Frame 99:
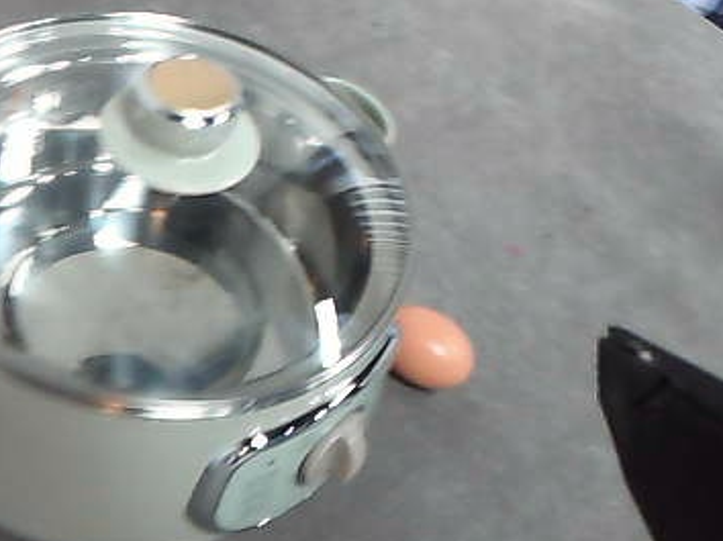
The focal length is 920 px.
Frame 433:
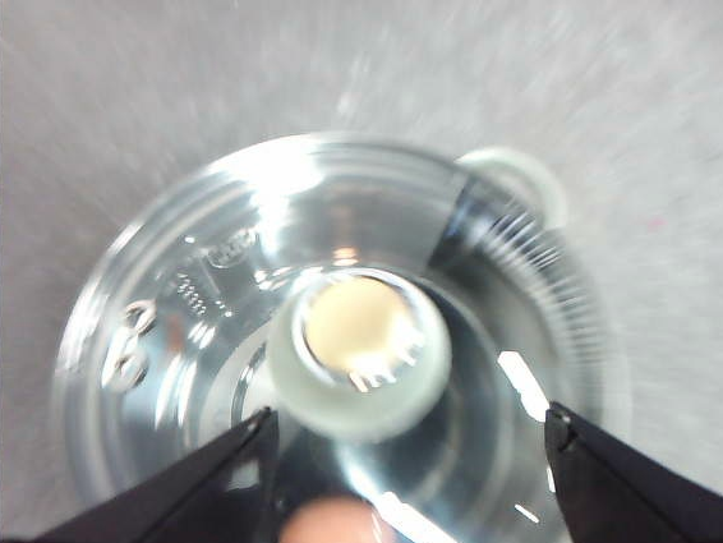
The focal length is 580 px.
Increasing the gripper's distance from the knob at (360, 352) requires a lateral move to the right.
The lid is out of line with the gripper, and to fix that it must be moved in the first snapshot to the right.
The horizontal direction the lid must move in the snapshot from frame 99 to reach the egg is right.
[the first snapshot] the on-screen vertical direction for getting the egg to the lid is up
